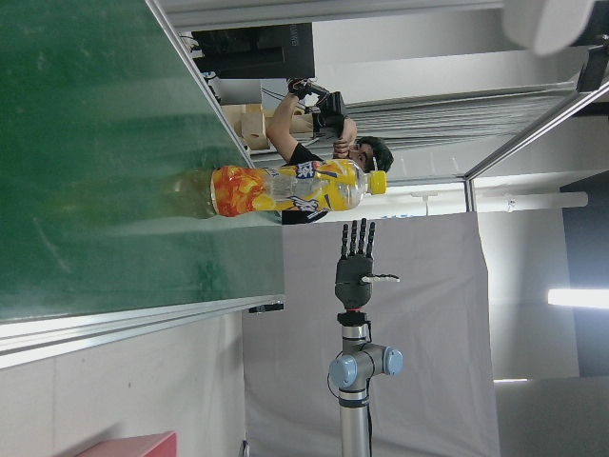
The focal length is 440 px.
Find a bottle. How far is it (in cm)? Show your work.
Location: (335, 185)
Edges: (297, 165), (299, 210)
Span in the image = √((299 − 297)² + (210 − 165)²) = 45 px
Physical span ≈ 6.2 cm
Depth = focal length × physical span ÷ span in the image = 440 × 6.2 ÷ 45 = 60.6 cm
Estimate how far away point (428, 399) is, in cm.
160.8
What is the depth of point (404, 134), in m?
3.046
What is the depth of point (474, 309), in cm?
164.7
